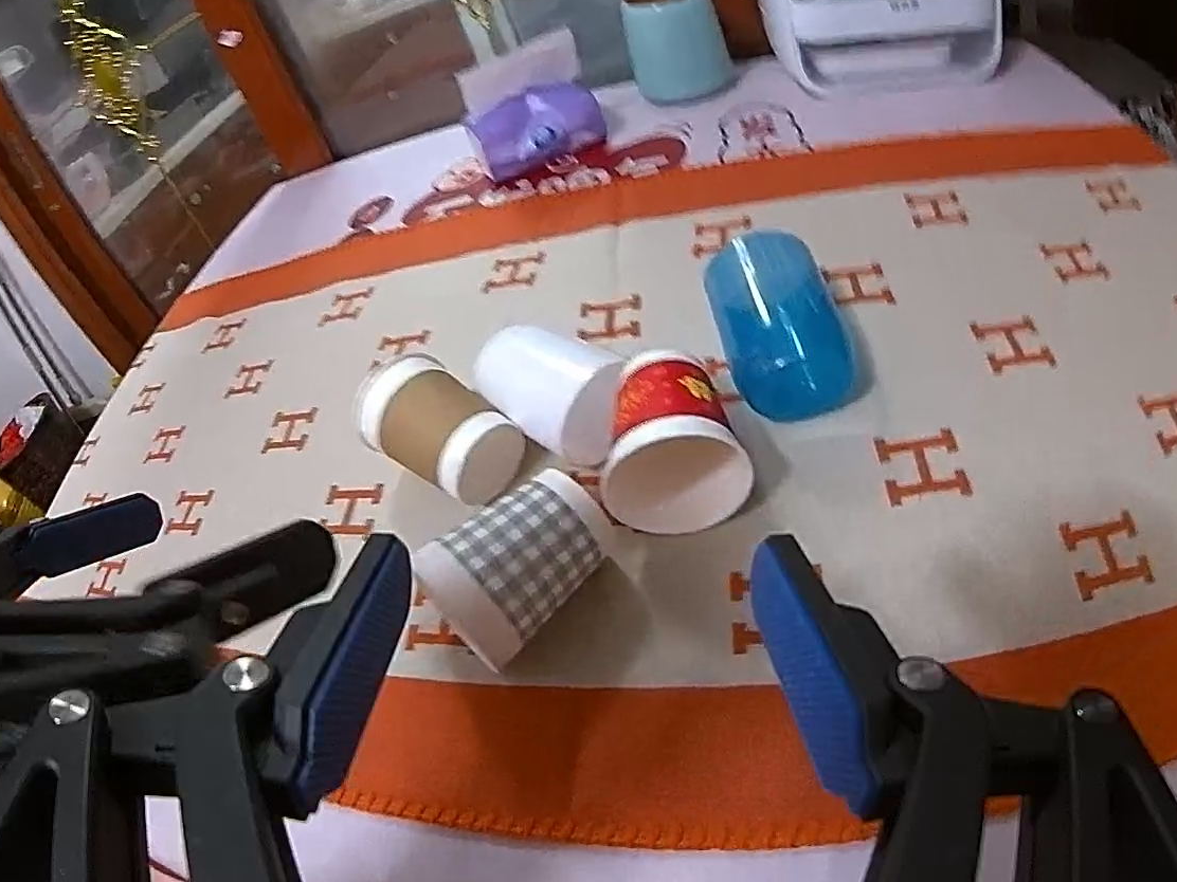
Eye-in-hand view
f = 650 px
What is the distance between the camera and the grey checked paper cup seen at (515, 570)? 11 in from the camera.
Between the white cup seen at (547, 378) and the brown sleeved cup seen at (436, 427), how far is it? approx 3 in
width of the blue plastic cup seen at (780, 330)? The blue plastic cup seen at (780, 330): about 3 in.
